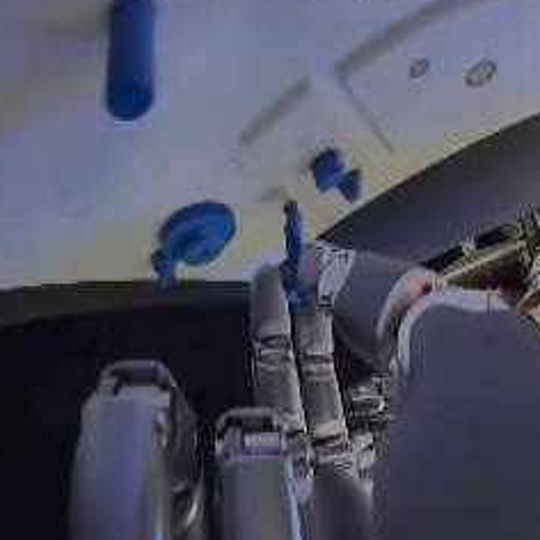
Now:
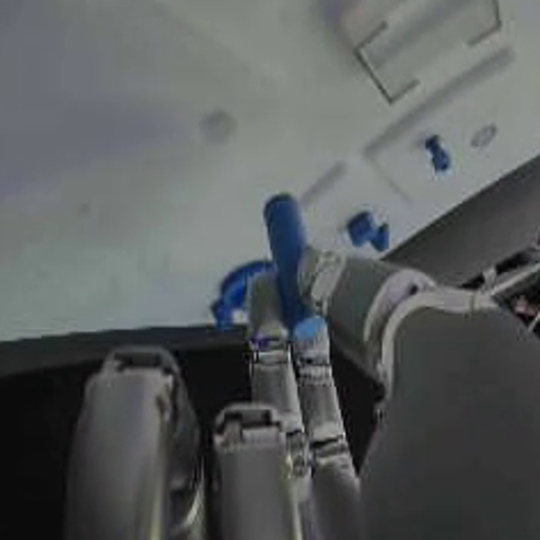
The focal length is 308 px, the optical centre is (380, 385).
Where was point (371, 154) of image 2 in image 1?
[343, 74]
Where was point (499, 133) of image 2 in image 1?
[499, 74]
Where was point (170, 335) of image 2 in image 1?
[109, 292]
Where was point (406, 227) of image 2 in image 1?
[382, 176]
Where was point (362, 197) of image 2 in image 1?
[330, 130]
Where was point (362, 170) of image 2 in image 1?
[331, 94]
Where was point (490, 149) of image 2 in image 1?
[487, 93]
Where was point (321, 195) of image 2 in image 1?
[280, 120]
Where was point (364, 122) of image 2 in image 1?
[336, 29]
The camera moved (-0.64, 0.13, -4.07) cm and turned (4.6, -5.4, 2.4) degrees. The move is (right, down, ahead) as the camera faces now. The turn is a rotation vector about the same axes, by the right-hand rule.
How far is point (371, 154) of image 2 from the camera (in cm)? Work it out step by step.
Match in image 1: (343, 74)
Lens distortion: too large to triangulate
Depth ≈ 19.1 cm
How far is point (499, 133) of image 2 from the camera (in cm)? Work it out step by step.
Match in image 1: (499, 74)
Lens distortion: too large to triangulate
Depth ≈ 21.8 cm
